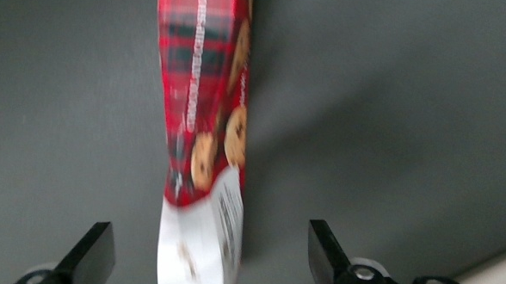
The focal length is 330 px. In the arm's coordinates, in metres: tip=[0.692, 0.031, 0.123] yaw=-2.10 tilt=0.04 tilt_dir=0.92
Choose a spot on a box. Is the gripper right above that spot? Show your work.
Box: at (206, 77)
Going straight down, the gripper lands at: (210, 210)
Gap right in the picture ~ -0.001 m
Gap up in the picture ~ 0.070 m
Picture right, in the arm's axes = (cos(yaw), sin(yaw)) = (cos(-2.10), sin(-2.10)) = (-0.505, -0.863)
Picture up, in the arm's axes = (-sin(yaw), cos(yaw)) = (0.863, -0.505)
Move = gap right * picture right + gap up * picture up = -0.001 * (-0.505, -0.863) + 0.070 * (0.863, -0.505) = (0.061, -0.034) m
Target = tip + move = (0.692, 0.031) + (0.061, -0.034) = (0.753, -0.003) m
Distance to move = sqrt(0.061**2 + (-0.034)**2) = 0.070 m
Lined up (within 0.02 m)? 0.070 >= 0.02, so no
